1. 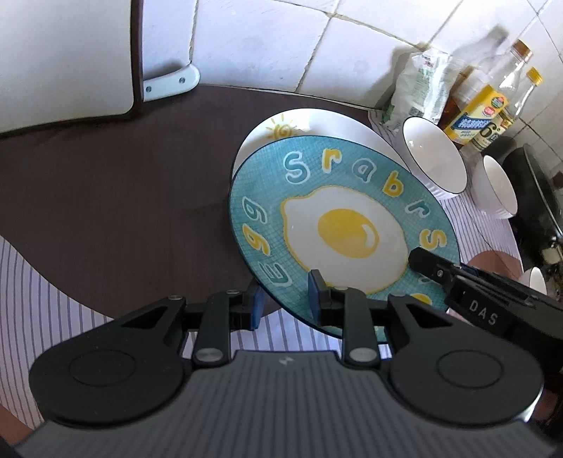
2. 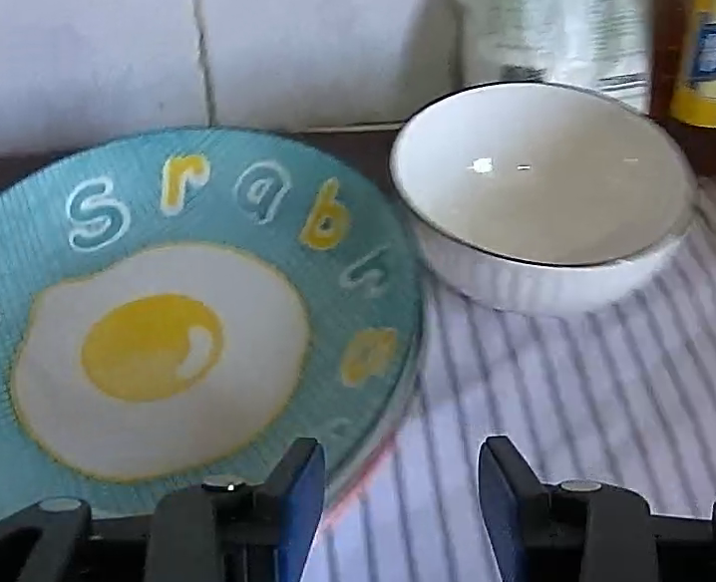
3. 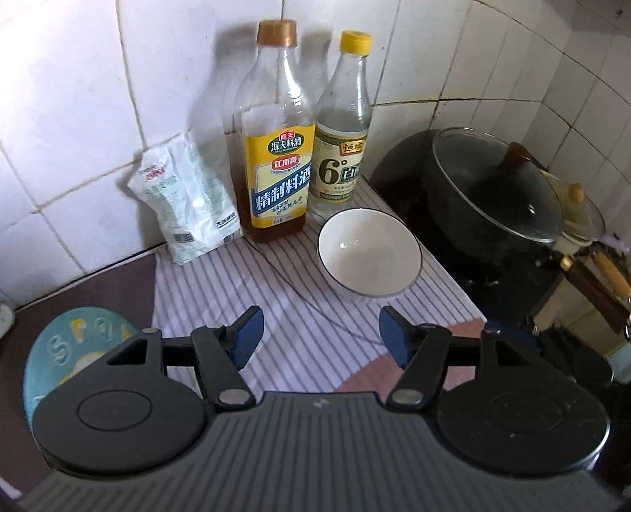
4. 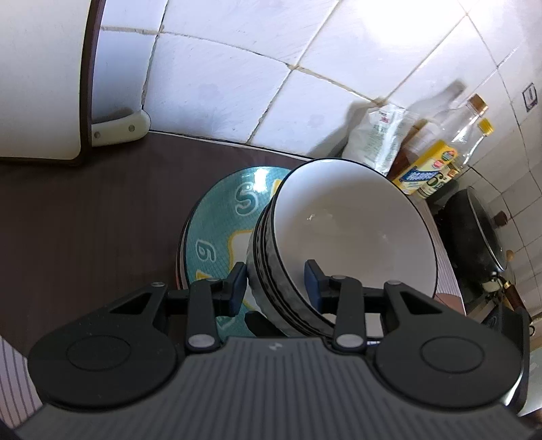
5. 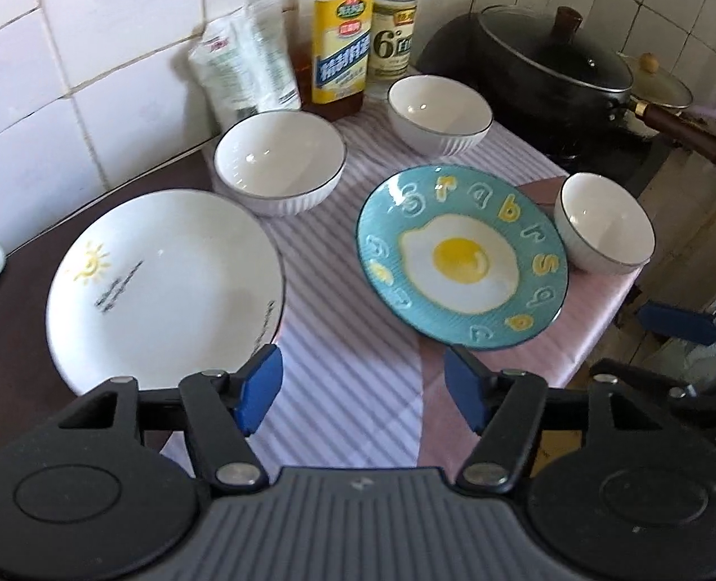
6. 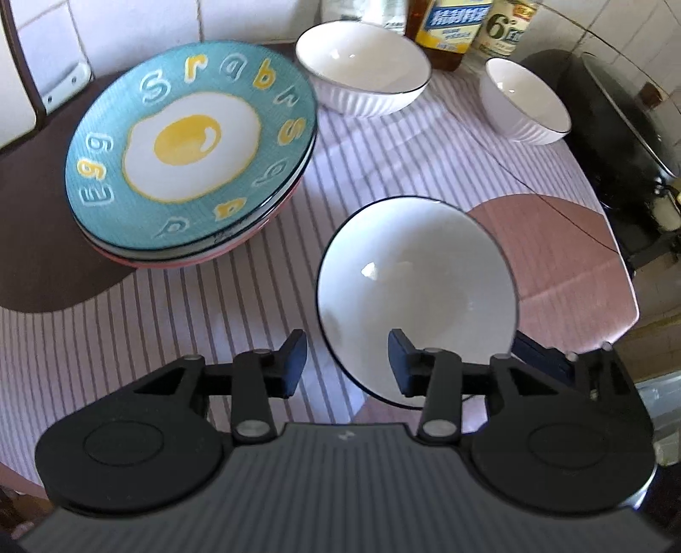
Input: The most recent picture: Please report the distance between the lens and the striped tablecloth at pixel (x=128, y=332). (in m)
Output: 0.188
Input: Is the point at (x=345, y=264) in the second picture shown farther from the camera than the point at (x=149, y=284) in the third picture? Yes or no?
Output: no
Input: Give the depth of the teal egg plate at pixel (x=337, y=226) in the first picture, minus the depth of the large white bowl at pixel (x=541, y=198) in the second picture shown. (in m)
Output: -0.106
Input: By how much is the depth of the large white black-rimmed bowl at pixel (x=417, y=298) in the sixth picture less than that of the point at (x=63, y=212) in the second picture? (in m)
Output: 0.095
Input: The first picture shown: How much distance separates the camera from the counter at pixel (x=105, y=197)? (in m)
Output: 0.210
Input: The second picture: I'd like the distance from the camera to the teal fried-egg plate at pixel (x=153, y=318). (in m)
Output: 0.263
